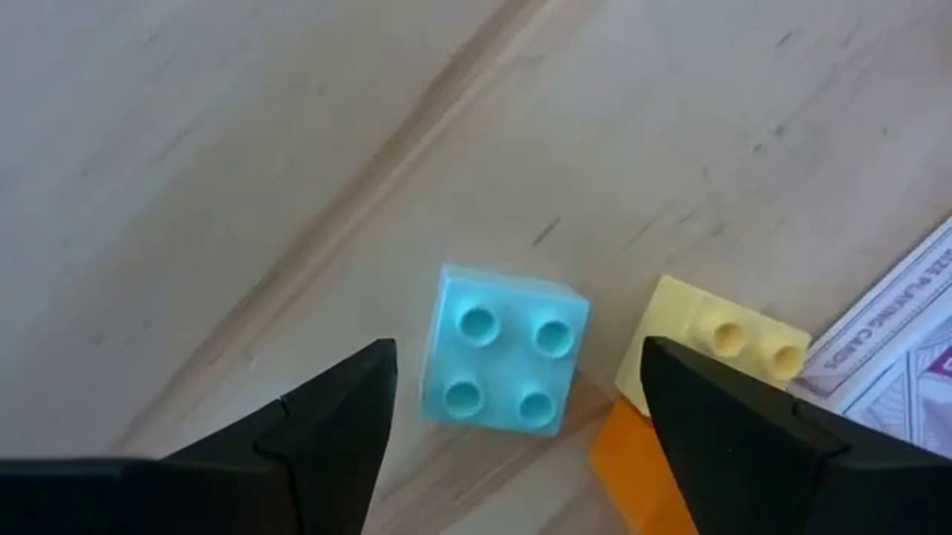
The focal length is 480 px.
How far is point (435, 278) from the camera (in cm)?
11.7
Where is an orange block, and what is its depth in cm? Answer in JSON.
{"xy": [626, 455], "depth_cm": 11.2}
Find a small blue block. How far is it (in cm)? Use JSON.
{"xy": [507, 327], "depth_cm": 10.1}
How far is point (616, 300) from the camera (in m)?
0.12
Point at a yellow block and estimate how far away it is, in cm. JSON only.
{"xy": [692, 317], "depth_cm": 10.7}
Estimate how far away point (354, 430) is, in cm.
7.9
